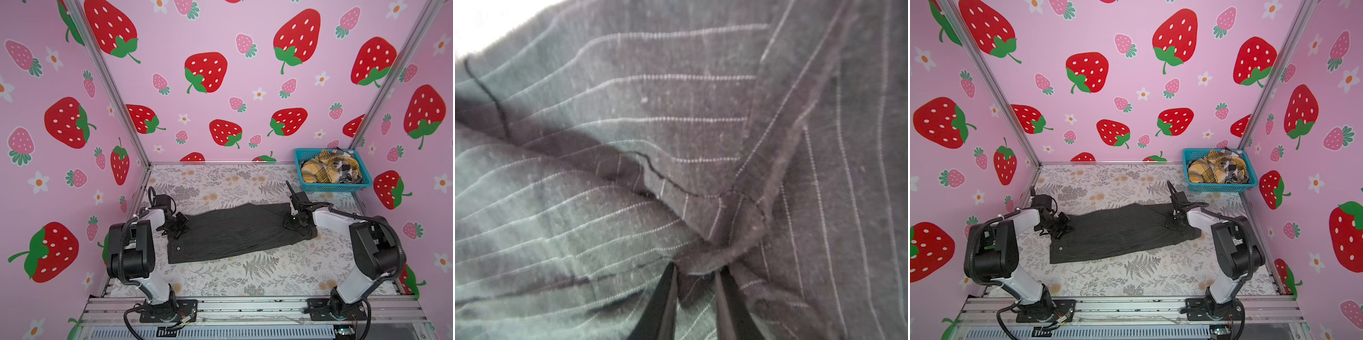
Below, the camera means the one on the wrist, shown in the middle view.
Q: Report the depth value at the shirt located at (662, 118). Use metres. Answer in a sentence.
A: The camera sees the shirt located at (662, 118) at a depth of 0.084 metres.
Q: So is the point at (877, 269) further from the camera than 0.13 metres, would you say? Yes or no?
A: No
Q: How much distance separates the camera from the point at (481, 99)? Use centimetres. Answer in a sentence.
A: The point at (481, 99) is at a depth of 11.2 centimetres.
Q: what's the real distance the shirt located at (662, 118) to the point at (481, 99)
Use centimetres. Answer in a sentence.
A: The real-world distance between the shirt located at (662, 118) and the point at (481, 99) is approximately 10.5 centimetres.
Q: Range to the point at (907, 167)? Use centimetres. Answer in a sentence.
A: The point at (907, 167) is at a depth of 6.5 centimetres.
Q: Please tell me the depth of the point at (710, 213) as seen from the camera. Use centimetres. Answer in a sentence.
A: Seen from the camera, the point at (710, 213) lies at a depth of 9.0 centimetres.
